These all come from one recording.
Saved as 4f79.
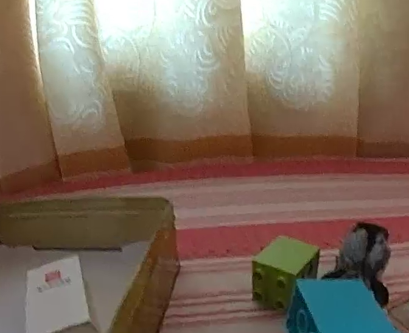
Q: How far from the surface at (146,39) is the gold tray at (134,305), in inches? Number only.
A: 14.1
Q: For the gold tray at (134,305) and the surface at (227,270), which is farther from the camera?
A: surface at (227,270)
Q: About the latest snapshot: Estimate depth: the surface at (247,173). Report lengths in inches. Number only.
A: 18.0
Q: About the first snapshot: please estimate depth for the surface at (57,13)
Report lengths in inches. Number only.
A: 15.0
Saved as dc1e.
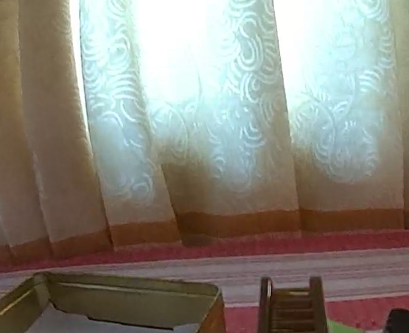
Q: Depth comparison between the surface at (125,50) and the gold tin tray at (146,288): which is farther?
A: surface at (125,50)
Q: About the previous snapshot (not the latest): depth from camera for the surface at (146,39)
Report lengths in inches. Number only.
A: 17.6
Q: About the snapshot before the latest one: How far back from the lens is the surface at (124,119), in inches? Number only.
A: 18.8
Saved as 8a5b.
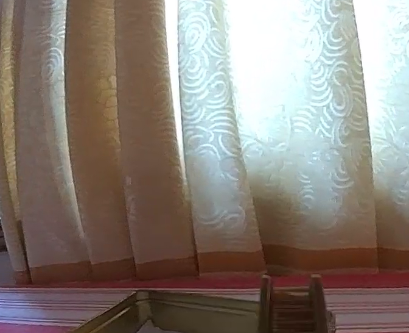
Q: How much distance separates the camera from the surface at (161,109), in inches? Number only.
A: 19.0
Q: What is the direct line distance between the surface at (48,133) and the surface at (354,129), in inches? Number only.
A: 16.3
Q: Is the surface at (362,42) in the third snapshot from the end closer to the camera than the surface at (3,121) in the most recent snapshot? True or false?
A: True
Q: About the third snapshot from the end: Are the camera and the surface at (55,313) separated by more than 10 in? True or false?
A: False
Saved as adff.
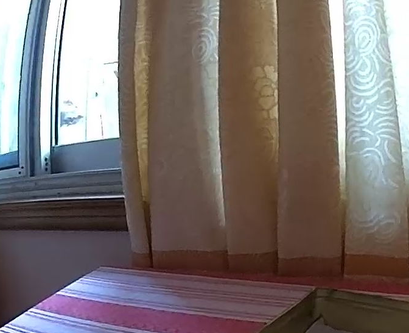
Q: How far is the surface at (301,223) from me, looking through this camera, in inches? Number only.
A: 18.9
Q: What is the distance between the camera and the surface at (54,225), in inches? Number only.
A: 27.5
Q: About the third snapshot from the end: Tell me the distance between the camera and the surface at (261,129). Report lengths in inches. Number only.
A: 17.4
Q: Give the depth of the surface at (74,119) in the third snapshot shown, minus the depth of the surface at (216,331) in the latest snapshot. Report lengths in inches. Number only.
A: 5.9
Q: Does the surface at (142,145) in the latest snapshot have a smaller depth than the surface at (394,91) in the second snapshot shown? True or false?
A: False
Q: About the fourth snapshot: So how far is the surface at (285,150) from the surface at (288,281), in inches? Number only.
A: 7.0
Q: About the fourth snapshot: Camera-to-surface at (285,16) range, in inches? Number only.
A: 17.9
